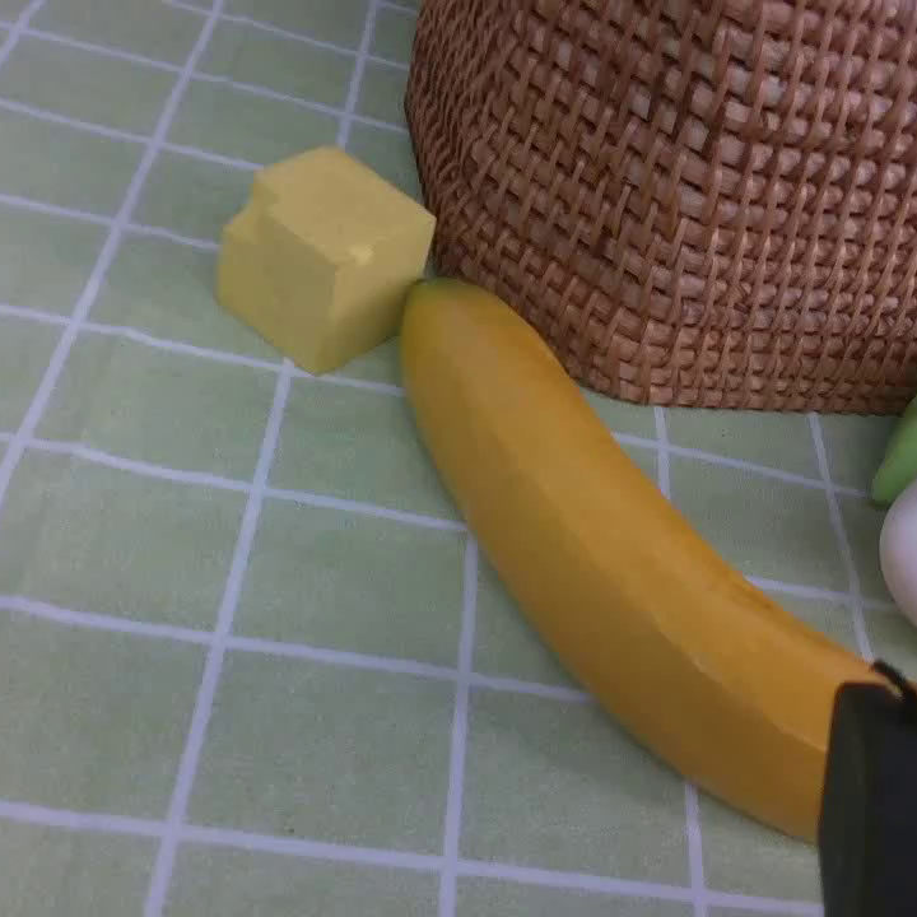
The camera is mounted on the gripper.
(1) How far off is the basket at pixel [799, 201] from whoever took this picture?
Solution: I'd say 27.1 centimetres.
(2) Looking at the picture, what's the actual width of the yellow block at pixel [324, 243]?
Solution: roughly 4.5 centimetres
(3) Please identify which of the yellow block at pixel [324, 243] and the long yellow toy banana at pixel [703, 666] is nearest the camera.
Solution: Closer: the long yellow toy banana
